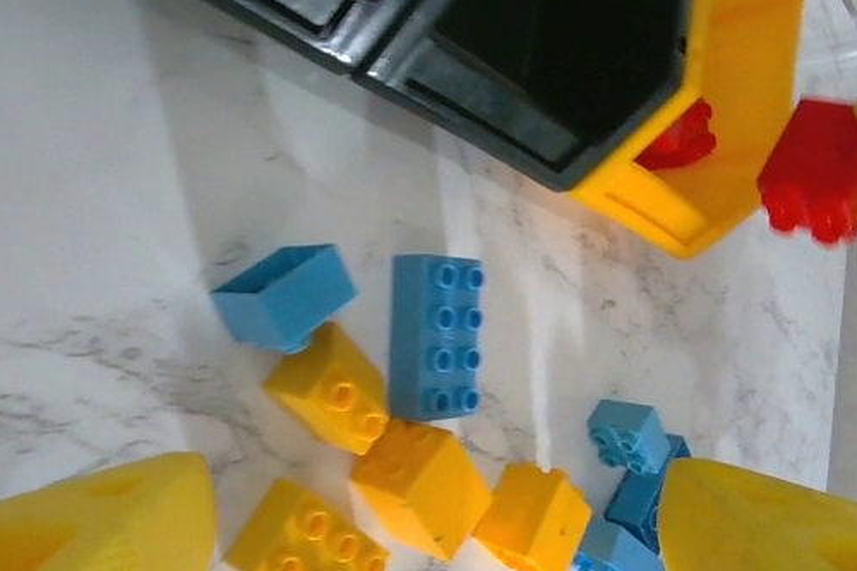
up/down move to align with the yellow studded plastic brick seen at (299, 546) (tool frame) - 0.108 m down
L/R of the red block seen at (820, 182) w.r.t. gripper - Right
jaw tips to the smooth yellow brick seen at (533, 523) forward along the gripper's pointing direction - 0.130 m
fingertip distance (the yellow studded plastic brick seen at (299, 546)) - 0.140 m
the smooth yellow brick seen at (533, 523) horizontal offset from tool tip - 0.040 m right
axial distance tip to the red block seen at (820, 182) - 0.152 m
